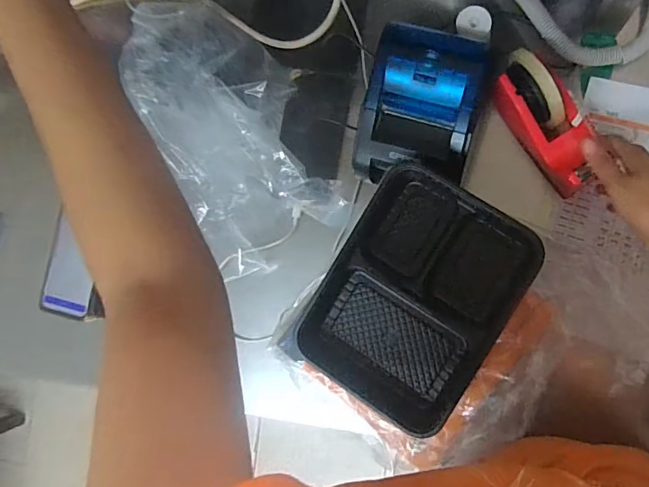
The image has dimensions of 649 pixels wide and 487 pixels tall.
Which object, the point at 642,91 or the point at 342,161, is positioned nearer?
the point at 642,91

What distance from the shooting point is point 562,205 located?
1.661 feet

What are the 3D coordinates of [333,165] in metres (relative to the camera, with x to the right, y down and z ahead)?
(0.015, -0.104, 0.609)

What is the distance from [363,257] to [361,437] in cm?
19.4

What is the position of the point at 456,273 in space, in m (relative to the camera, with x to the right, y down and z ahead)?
(0.129, 0.029, 0.436)

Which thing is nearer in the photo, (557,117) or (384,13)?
(557,117)

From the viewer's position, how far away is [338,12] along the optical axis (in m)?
0.550

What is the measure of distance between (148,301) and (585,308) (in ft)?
1.507

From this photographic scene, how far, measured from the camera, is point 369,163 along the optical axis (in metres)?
0.511

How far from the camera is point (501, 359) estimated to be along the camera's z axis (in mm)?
448

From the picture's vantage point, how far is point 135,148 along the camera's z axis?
1.080 feet

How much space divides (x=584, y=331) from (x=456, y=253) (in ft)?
0.701

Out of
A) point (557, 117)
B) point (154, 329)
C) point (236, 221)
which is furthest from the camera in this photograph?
point (236, 221)

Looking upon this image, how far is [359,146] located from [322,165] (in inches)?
4.42

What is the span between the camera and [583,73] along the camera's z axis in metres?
0.489

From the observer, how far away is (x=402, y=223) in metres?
0.456

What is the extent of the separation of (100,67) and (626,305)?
0.547 meters

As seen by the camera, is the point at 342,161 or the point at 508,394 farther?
the point at 342,161

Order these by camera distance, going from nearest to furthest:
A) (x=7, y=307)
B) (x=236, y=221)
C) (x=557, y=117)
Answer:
(x=557, y=117) → (x=236, y=221) → (x=7, y=307)

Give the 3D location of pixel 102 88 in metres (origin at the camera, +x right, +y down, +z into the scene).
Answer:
(-0.140, -0.102, 0.323)

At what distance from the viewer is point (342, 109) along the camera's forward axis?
1.951 feet

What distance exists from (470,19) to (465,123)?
129mm

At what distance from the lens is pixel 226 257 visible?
62.6cm
